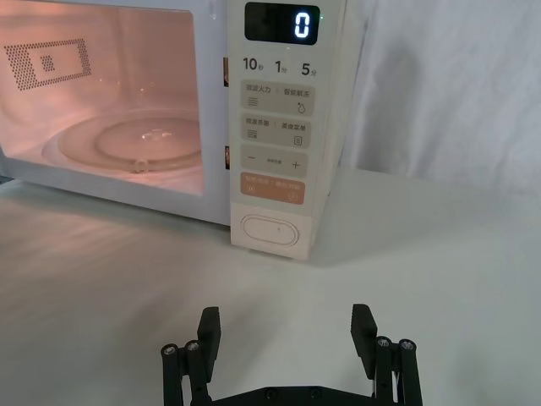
Question: Compare the depth of the display located at (283, 24) and the control panel located at (275, 127); which is closer to the camera?
Answer: It looks like the display is nearer.

Question: The button located at (272, 231) — how long is it, in cm?
Answer: About 5.7 centimetres, I think.

Question: How far does the button located at (272, 231) sit from the control panel located at (275, 127), in cm?
Answer: Straight line: 10.3 centimetres.

Question: Give your best guess for how wide the orange key located at (272, 190) is. [cm]
Answer: Somewhere near 2.1 centimetres.

Question: What would a ruler say the orange key located at (272, 190) is, lengthwise, in cm?
Answer: Best guess, 5.7 centimetres.

